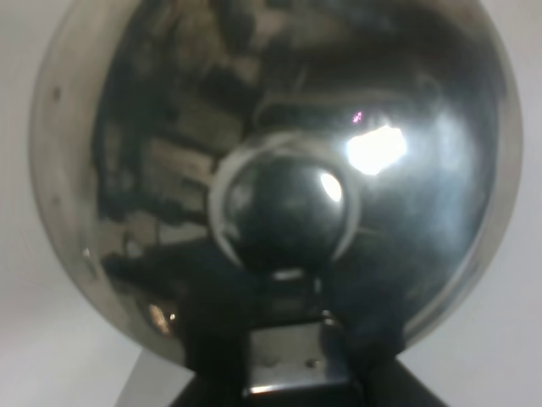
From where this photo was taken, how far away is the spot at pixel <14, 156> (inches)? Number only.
7.0
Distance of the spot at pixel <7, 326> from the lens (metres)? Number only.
0.219
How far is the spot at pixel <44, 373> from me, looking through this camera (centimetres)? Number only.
26.1
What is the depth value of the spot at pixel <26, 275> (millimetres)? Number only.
214
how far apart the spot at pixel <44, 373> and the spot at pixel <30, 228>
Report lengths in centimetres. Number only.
9.8
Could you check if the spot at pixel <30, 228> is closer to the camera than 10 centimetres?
Nope
